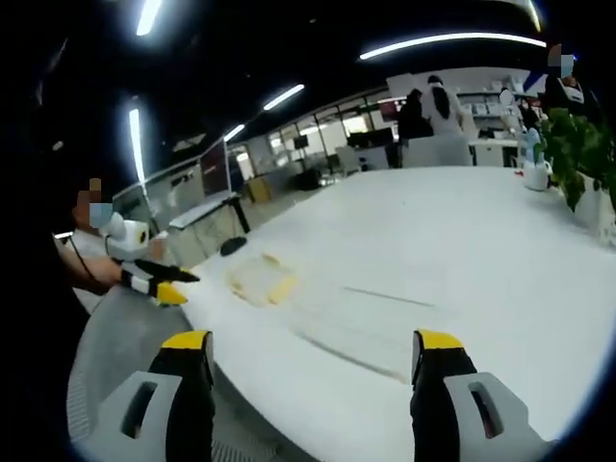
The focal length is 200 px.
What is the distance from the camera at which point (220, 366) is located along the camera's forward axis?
0.746ft

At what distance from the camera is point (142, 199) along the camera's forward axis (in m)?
3.710

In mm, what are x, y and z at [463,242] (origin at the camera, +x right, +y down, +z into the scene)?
(290, 10, 310)

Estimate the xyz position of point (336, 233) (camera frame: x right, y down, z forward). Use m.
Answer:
(0.065, -0.009, 0.521)

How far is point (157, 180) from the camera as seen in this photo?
3862 mm

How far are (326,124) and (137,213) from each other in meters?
5.271

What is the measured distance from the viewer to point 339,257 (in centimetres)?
41.1

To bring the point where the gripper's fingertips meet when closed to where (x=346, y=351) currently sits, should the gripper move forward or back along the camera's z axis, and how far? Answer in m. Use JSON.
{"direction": "forward", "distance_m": 0.084}

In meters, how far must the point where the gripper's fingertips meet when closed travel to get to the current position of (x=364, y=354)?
0.118

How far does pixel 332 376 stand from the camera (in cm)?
18.5

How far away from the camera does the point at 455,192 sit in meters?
0.526

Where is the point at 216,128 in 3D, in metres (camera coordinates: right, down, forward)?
(-2.438, -2.793, 4.314)

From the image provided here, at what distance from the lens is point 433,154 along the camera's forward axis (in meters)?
1.129

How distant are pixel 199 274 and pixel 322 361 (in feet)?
1.546

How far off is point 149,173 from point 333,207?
5.390 m

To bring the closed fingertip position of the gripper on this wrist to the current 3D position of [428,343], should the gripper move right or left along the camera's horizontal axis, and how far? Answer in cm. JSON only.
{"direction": "right", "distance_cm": 4.6}

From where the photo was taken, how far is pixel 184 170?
4.169 meters

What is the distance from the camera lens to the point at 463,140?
971 mm

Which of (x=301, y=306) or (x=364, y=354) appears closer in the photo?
(x=364, y=354)

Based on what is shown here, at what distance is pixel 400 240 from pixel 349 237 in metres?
0.125

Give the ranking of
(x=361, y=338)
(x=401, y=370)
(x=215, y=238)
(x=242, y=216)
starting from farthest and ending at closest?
(x=215, y=238) → (x=242, y=216) → (x=361, y=338) → (x=401, y=370)

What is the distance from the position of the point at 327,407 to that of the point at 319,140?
17.404ft

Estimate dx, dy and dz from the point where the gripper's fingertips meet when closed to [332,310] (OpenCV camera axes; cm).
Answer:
(2.0, 5.2, 15.5)

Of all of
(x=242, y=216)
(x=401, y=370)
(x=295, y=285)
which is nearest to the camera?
(x=401, y=370)

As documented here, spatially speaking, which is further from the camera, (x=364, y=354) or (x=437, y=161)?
(x=437, y=161)

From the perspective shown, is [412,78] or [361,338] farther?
[412,78]

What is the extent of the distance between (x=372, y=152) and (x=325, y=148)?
146.2 cm
